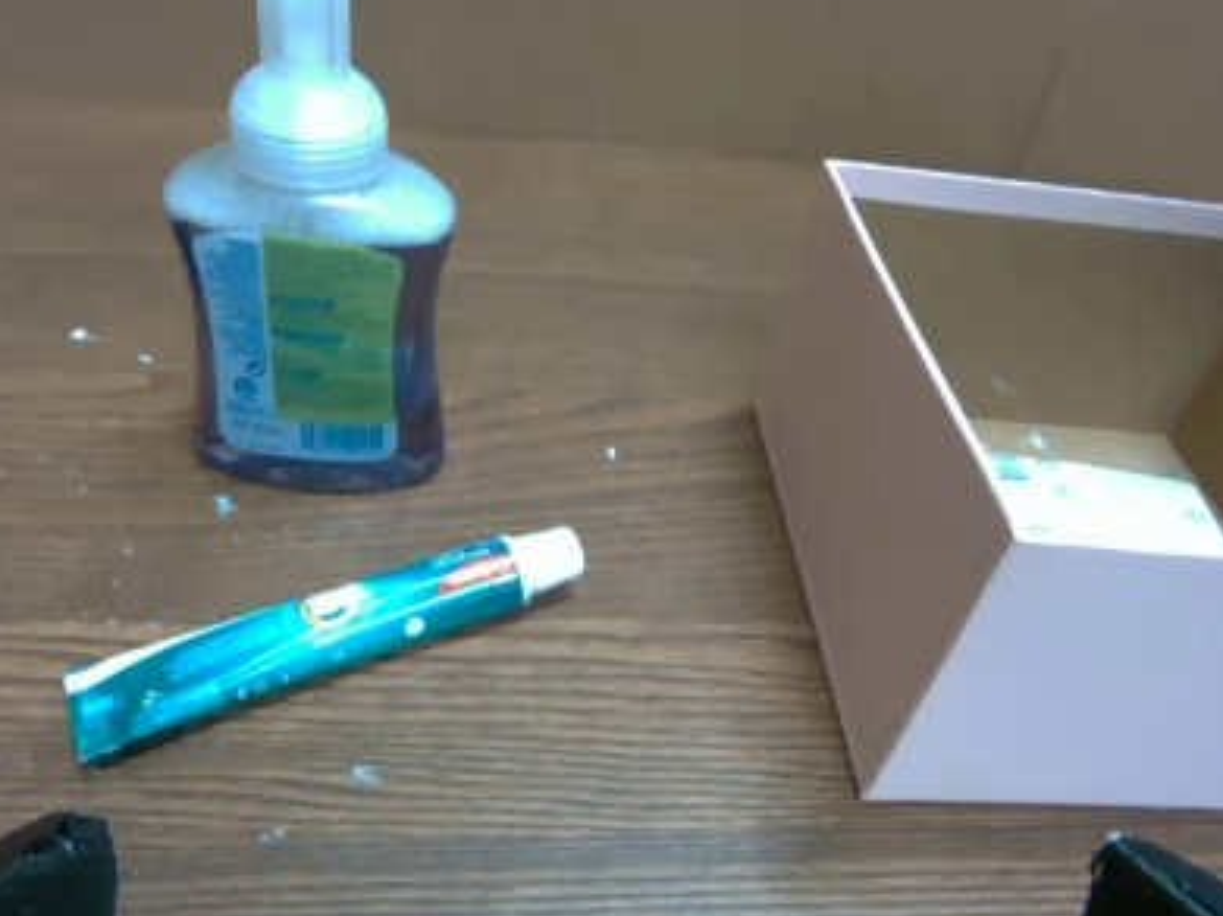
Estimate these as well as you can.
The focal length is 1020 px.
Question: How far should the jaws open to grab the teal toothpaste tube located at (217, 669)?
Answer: 2.3 centimetres.

